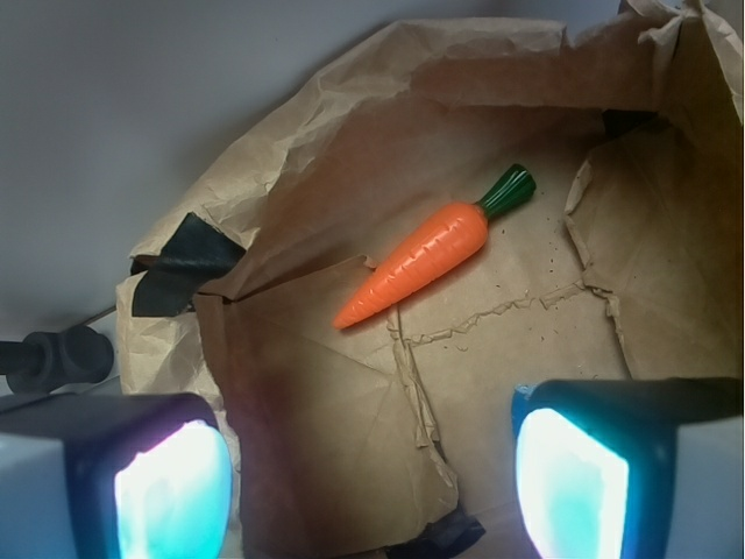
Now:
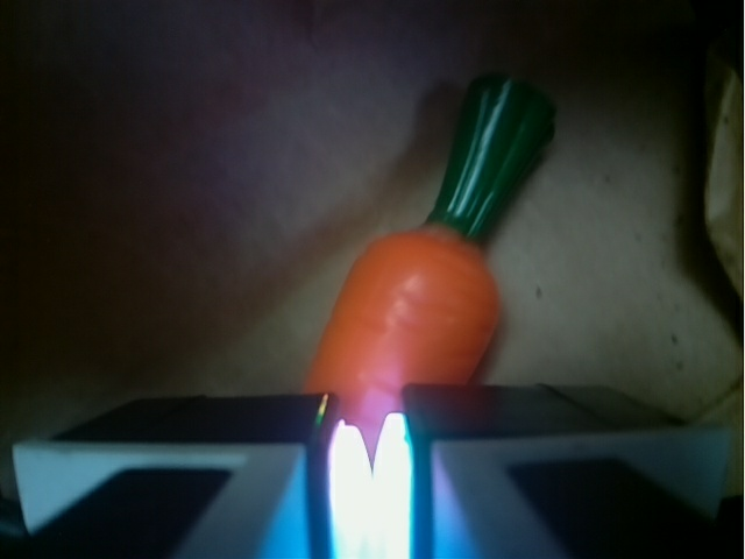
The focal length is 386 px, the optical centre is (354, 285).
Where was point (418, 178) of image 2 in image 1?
[469, 176]
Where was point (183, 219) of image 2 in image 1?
[376, 170]
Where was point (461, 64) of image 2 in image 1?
[497, 134]
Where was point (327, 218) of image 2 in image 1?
[428, 183]
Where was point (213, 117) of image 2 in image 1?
[403, 136]
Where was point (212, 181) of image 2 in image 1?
[392, 158]
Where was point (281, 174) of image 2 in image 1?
[416, 161]
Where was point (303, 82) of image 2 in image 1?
[436, 130]
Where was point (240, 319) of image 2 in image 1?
[381, 217]
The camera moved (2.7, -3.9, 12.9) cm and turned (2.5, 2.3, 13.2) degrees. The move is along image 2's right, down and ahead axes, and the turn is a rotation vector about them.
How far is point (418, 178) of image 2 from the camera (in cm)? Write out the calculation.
In image 1: (469, 176)
Lens distortion: small
Corrected for the turn = (469, 176) rotated by (-2.5, -2.3, -13.2) degrees = (426, 174)
Shift in x = 426 - 418 = 8 px, too small to triangulate
Depth by eye ≈ 9.0 cm
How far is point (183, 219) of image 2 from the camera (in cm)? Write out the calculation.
In image 1: (376, 170)
Lens distortion: small
Corrected for the turn = (376, 170) rotated by (-2.5, -2.3, -13.2) degrees = (336, 188)
Shift in x = 336 - 183 = 153 px
Pixels from centre = 336 - 354 = -18 px
Depth = (focal length · move right - pixels from centre · move ahead) / shift = (386 · 2.7 - (-18) · 12.9) / 153 = (1042.2 - (-232.2)) / 153 = 1274.4 / 153 = 8.3 cm
